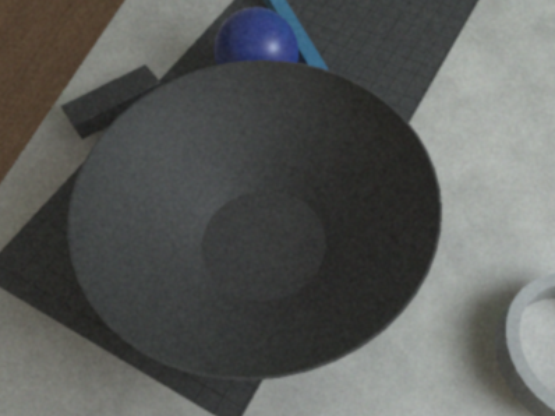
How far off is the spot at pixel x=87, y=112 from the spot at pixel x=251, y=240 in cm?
Approx. 16.7 centimetres
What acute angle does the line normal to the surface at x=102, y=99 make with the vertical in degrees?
Approx. 0 deg
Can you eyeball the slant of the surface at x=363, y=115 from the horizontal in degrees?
Approx. 53 deg
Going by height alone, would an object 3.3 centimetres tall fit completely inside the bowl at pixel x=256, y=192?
Yes
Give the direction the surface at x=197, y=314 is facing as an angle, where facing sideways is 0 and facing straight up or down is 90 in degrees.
Approx. 51 deg
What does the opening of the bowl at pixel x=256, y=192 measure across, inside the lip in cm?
Approx. 21.6 centimetres
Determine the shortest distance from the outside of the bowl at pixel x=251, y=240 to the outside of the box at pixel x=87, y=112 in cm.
Approx. 7.0 centimetres
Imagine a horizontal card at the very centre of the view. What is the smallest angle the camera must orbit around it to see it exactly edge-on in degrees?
Approx. 59 deg
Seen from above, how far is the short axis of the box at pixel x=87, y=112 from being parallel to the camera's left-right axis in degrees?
Approx. 58 deg
